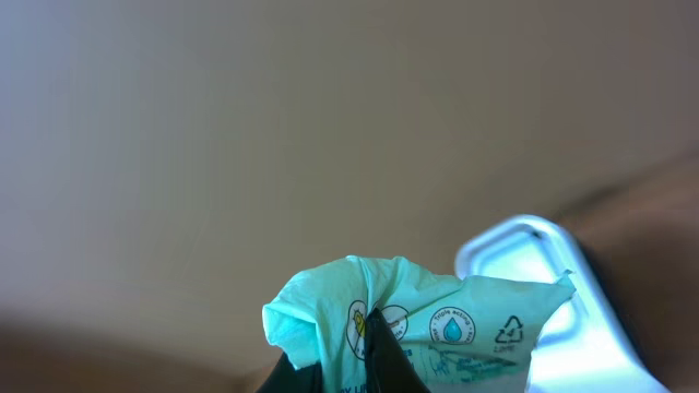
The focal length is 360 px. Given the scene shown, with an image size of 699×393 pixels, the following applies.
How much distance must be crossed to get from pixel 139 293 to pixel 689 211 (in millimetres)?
688

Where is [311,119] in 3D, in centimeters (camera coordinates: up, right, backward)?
(6.3, -2.8, -29.2)

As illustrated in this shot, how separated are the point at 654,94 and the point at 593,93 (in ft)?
0.134

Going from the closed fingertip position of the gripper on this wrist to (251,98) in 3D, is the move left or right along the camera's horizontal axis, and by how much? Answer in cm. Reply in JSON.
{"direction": "left", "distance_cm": 7.5}

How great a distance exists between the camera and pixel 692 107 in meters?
0.252

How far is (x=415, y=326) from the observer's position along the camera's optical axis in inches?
3.95

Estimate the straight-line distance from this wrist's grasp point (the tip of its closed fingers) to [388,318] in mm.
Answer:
13

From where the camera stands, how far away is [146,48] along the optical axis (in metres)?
0.256

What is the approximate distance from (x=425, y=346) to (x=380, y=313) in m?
0.023

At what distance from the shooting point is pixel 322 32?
9.36 inches

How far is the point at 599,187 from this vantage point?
0.316m

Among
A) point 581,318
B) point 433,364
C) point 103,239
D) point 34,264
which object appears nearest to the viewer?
point 433,364

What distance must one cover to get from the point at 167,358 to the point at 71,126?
692mm

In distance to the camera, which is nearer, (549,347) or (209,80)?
(549,347)

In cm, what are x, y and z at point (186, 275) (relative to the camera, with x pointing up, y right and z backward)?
(-11.7, -23.3, -51.5)

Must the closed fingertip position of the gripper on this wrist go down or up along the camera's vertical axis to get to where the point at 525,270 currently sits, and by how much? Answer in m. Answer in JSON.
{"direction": "down", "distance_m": 0.022}

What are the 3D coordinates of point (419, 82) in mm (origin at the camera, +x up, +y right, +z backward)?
(83, 54, -259)

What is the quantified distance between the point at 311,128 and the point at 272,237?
174 millimetres

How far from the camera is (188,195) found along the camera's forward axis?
380mm

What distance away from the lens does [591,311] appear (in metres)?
0.228

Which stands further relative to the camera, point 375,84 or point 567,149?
point 567,149

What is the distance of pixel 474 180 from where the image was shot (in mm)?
326

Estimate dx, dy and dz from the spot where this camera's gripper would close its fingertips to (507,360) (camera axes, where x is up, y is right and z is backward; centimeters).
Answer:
(-1.5, 4.9, -1.0)

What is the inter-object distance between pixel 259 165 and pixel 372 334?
281 mm

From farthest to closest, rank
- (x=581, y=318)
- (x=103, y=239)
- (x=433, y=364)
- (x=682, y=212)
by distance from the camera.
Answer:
(x=103, y=239) > (x=682, y=212) > (x=581, y=318) > (x=433, y=364)

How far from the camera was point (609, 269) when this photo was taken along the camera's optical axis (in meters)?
0.291

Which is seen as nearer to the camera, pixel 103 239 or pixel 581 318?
pixel 581 318
